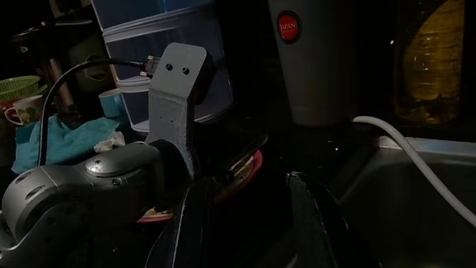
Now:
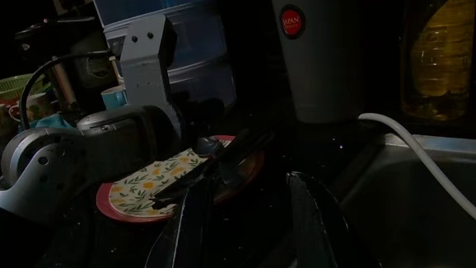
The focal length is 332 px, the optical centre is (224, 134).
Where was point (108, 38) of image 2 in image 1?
[106, 41]
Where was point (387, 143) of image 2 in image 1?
[381, 145]
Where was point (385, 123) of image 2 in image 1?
[378, 126]
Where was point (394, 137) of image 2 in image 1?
[387, 139]
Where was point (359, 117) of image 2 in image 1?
[353, 120]
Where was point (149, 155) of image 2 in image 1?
moved
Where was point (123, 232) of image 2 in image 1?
[124, 232]
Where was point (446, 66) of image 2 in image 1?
[437, 71]
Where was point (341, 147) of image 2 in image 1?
[336, 149]
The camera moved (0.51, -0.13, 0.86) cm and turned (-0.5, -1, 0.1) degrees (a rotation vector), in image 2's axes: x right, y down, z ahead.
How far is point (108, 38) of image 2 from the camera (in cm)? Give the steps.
In image 1: (106, 41)
Lens distortion: small
With the camera's turn undone = (106, 41) rotated by (0.5, 1, -0.1) degrees = (112, 39)
Parallax in x = 112 - 108 = 4 px, too small to triangulate
Depth ≈ 59.5 cm
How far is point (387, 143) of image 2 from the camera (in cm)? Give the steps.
In image 1: (381, 145)
Lens distortion: small
With the camera's turn undone = (381, 145) rotated by (0.5, 1, -0.1) degrees = (388, 142)
Parallax in x = 388 - 387 = 1 px, too small to triangulate
Depth ≈ 44.4 cm
